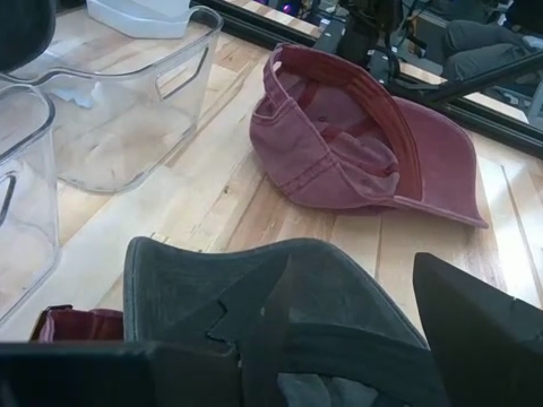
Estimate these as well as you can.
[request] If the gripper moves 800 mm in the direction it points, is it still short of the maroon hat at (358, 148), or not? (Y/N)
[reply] N
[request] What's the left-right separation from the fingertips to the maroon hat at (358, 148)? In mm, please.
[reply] right by 32 mm
